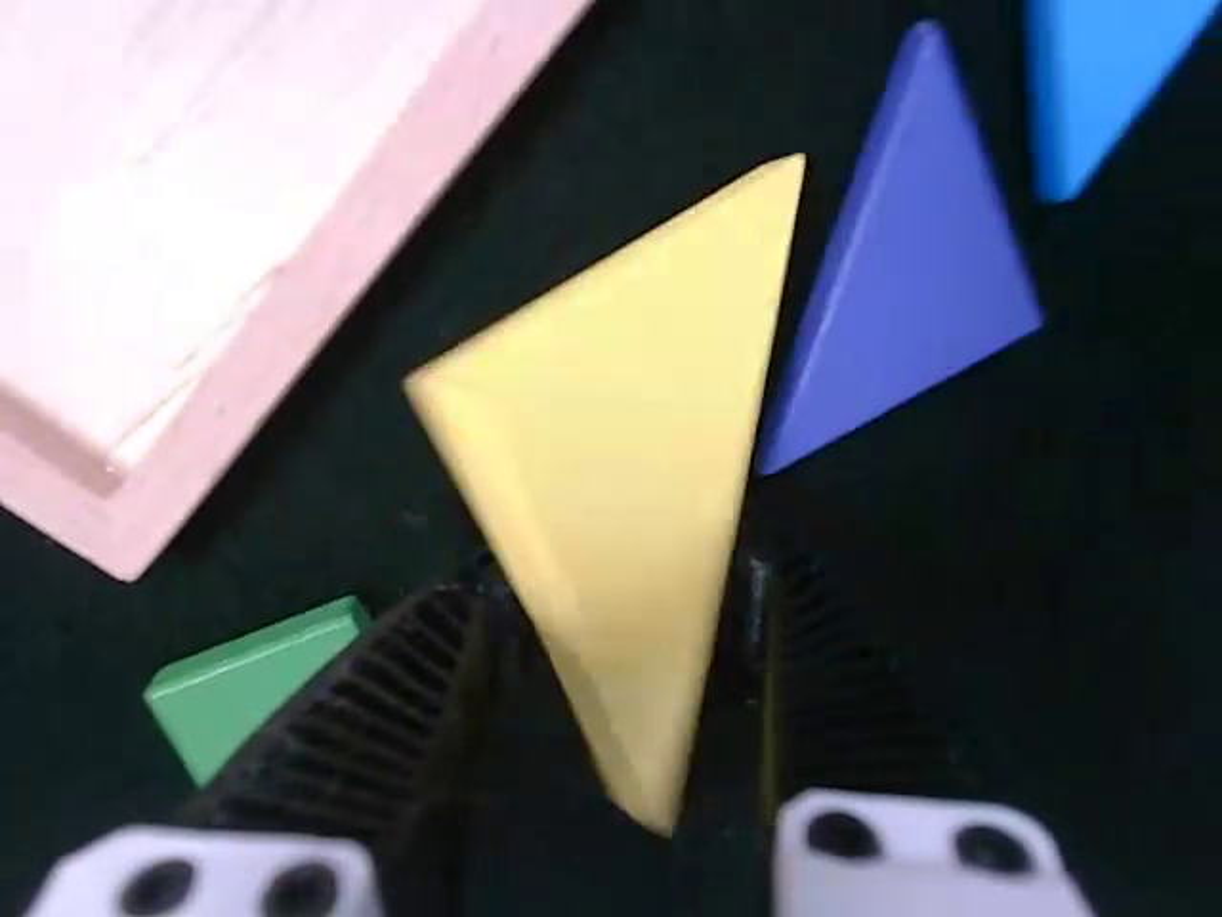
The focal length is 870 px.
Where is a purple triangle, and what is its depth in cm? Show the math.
Location: (917, 289)
Edges: (829, 242), (1041, 316)
Size in the image = √((1041 - 829)² + (316 - 242)²) = 225 px
Real size ≈ 3.7 cm
Distance from the camera = focal length · real size / size in the image = 870 · 3.7 / 225 = 14.3 cm
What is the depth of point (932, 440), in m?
0.147
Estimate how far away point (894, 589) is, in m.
0.155
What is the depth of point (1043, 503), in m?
0.153
